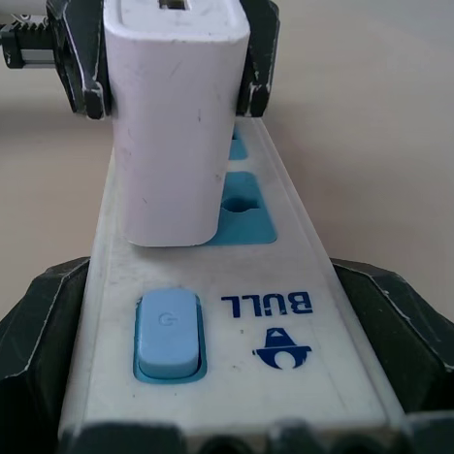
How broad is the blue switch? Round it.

approximately 1 centimeter

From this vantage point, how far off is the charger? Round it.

approximately 7 centimeters

